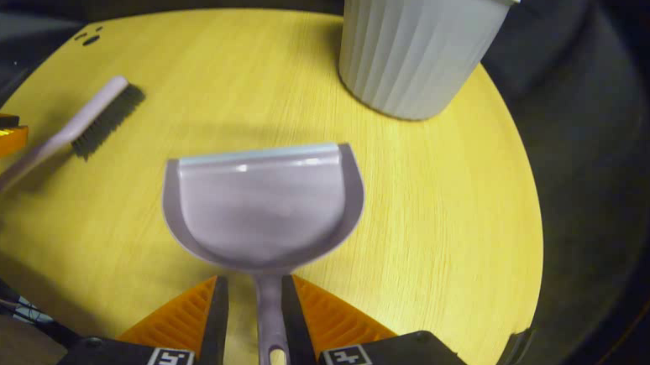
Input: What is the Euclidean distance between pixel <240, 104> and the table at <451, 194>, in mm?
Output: Approximately 286 mm.
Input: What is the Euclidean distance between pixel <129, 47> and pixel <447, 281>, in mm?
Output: Approximately 663 mm.
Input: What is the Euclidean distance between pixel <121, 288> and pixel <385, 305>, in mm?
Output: Approximately 248 mm.
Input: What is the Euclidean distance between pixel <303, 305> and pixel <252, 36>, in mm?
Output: Approximately 465 mm.
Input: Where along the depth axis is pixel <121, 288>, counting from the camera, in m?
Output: Approximately 0.180 m.
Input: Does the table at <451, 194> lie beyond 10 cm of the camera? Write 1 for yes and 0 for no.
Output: 1
